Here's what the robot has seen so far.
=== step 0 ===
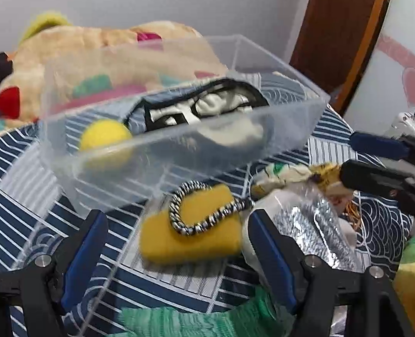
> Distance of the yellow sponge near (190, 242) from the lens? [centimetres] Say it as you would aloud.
thirteen centimetres
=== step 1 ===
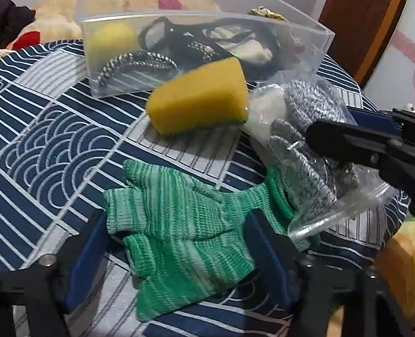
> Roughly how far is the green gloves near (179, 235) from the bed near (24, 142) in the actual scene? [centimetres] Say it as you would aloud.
thirteen centimetres
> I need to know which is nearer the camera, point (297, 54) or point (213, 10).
point (297, 54)
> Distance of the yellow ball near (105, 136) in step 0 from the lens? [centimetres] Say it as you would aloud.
seventeen centimetres
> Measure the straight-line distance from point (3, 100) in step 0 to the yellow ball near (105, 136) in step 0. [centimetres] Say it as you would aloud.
forty-five centimetres
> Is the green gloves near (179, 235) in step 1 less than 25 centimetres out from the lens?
yes
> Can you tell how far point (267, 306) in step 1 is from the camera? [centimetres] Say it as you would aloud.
eleven centimetres
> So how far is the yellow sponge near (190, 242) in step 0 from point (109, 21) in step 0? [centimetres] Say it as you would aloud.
one hundred fifty centimetres
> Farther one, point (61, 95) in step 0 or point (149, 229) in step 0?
point (61, 95) in step 0
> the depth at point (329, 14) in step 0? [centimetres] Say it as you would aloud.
one hundred fifty-eight centimetres
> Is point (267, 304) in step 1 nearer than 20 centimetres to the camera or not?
yes
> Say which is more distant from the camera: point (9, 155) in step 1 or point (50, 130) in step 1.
point (50, 130) in step 1
